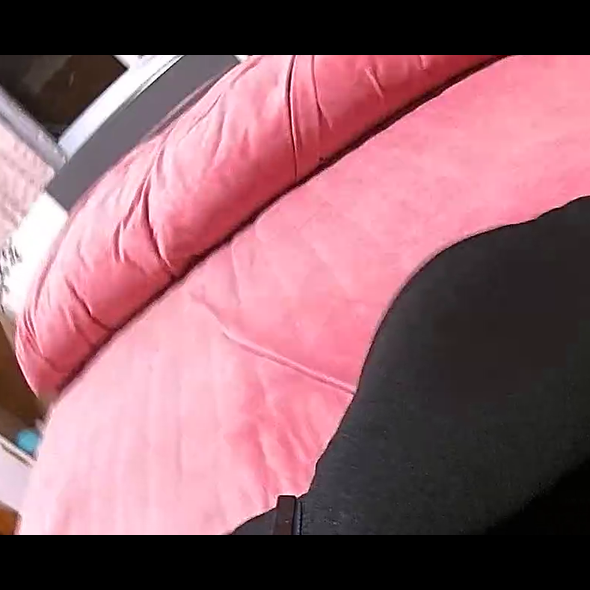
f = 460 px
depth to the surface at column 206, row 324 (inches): 21.3
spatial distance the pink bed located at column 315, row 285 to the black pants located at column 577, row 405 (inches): 13.5
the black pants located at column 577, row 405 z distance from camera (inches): 3.8
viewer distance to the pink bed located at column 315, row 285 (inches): 17.1
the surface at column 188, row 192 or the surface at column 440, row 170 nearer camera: surface at column 440, row 170
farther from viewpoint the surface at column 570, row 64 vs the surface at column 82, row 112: surface at column 82, row 112
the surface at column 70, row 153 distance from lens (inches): 72.2
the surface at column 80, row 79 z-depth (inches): 70.1
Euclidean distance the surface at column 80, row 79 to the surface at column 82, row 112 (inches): 6.2
